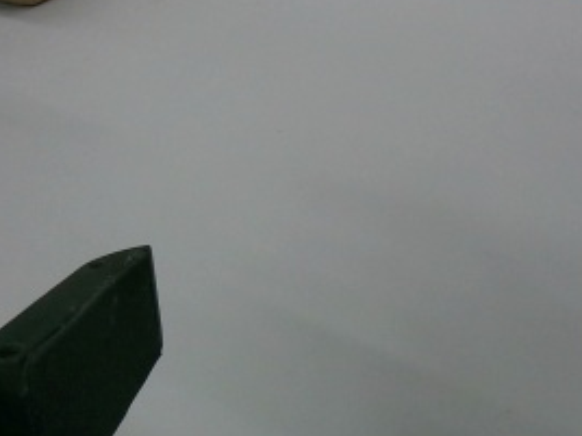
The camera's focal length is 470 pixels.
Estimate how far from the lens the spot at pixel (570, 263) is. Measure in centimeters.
17.0
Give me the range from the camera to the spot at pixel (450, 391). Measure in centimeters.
14.4
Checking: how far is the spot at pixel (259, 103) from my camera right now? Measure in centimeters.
25.7
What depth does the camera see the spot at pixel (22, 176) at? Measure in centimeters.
23.5
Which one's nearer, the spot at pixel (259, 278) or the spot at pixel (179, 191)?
spot at pixel (259, 278)
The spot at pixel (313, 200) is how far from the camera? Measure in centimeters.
20.6
